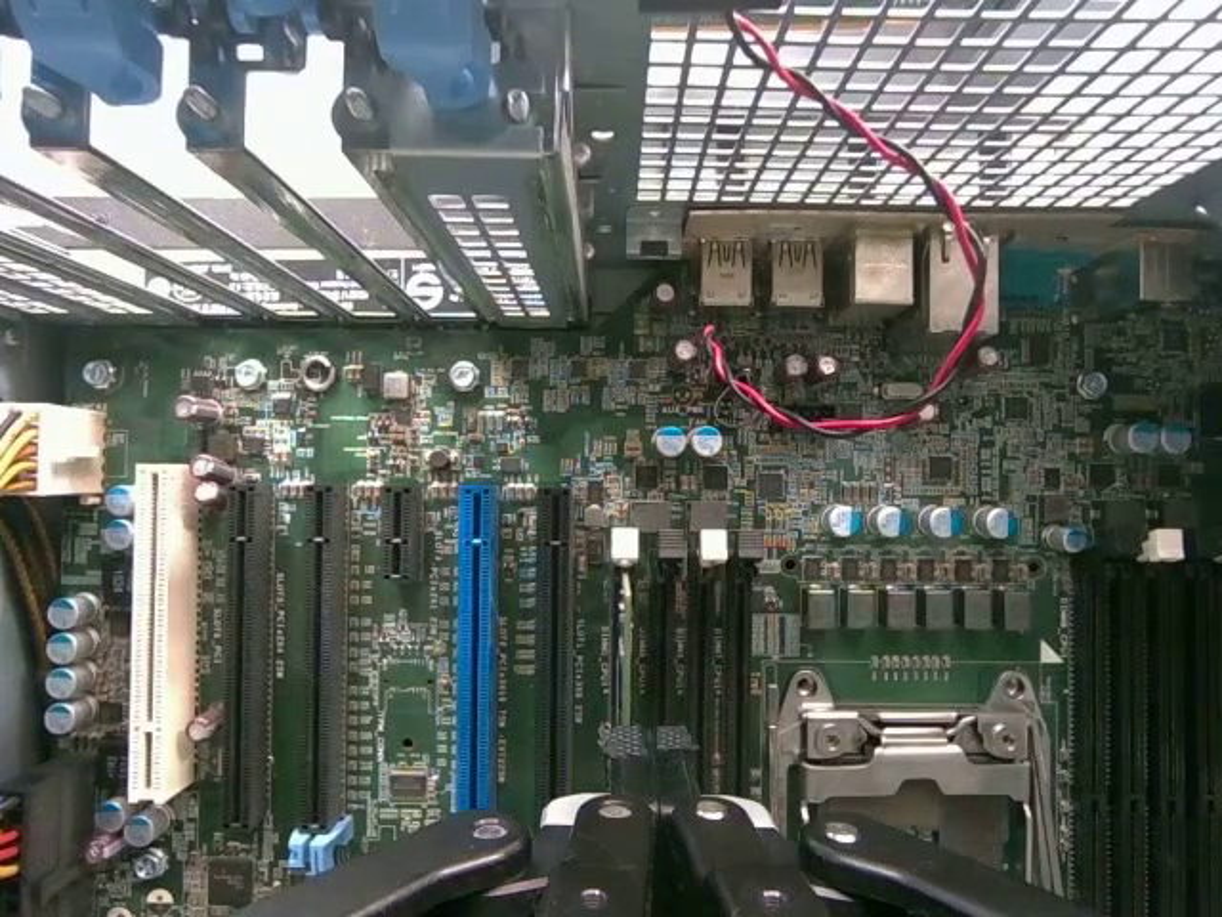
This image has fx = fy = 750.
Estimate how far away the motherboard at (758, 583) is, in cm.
20.2
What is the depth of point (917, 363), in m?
0.21
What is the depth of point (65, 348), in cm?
20.6
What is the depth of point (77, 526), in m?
0.20
